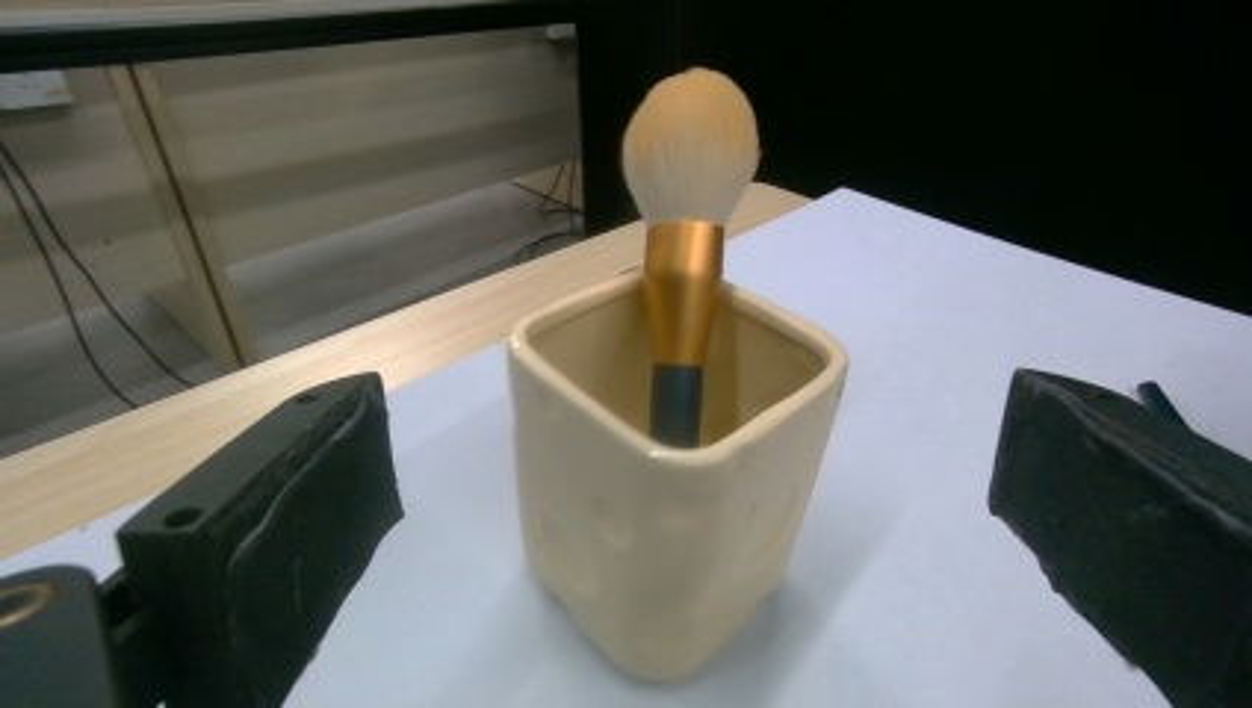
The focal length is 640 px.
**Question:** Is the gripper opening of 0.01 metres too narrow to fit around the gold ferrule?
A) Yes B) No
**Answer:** A

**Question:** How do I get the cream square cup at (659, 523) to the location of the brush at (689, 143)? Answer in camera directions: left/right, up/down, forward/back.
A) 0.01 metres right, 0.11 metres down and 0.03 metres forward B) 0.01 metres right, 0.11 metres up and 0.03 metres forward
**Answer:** B

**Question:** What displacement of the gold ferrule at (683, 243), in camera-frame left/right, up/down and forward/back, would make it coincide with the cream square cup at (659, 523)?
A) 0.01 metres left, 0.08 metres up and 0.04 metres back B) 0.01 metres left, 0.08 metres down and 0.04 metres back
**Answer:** B

